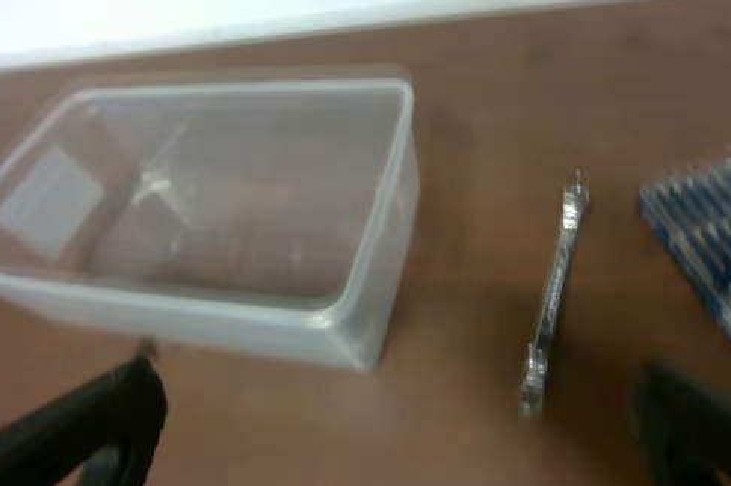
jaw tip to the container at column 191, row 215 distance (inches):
15.3
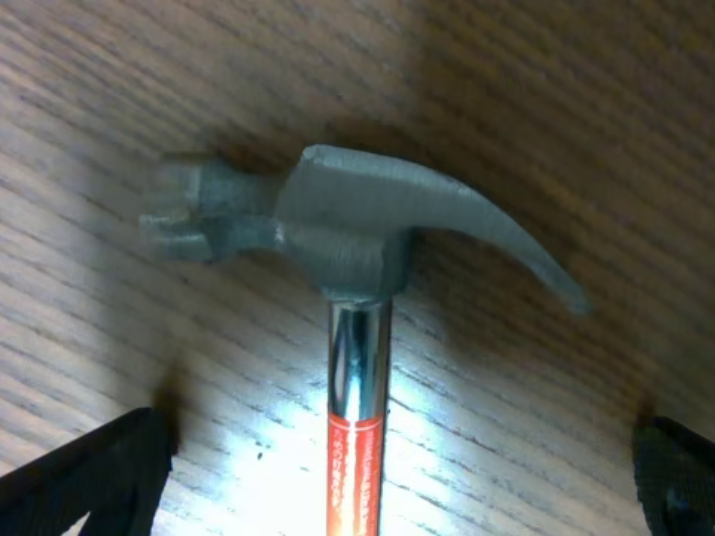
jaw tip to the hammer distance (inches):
1.9
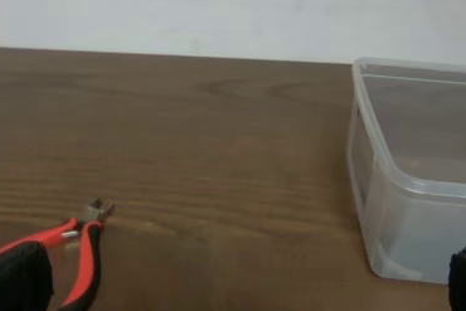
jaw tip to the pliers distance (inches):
9.7
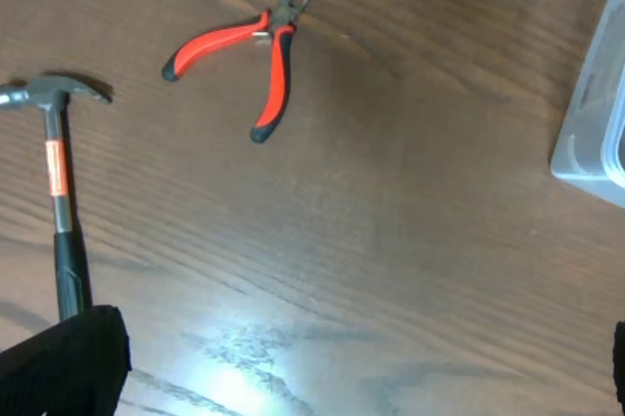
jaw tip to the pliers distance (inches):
11.5
